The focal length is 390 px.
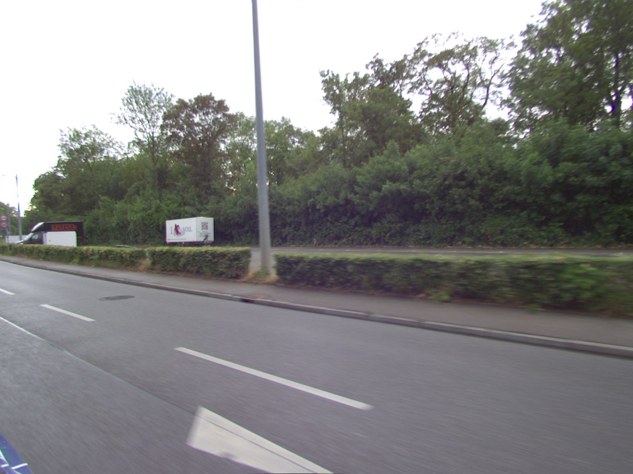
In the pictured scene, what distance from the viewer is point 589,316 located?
6.25 m

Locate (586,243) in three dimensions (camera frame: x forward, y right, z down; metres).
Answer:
(20.56, 13.61, 0.33)

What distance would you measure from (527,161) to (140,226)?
3924cm

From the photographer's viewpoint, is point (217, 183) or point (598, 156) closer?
point (598, 156)

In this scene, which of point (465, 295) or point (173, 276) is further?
point (173, 276)

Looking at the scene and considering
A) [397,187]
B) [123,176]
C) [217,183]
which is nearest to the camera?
[397,187]

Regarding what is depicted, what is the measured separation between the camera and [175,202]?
1825 inches

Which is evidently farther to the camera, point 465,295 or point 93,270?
point 93,270

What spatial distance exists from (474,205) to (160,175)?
139ft

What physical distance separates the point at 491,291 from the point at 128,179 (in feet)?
201

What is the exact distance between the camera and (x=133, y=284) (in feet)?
42.3

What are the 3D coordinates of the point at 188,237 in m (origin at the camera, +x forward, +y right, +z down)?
(39.76, -13.02, 0.05)

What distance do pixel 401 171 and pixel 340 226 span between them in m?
6.72

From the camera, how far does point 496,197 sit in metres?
22.5

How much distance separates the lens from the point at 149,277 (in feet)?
46.7

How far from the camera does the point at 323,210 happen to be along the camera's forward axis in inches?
1177

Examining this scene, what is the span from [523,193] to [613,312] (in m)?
16.9

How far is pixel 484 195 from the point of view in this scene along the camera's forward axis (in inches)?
906

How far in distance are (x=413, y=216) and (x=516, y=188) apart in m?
7.35

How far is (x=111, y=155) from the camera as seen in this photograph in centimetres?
6147

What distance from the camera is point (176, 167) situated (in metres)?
54.5

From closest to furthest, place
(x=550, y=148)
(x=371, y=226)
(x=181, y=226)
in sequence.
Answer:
(x=550, y=148)
(x=371, y=226)
(x=181, y=226)

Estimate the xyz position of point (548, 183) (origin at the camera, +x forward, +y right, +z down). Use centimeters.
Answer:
(2012, 1151, -261)
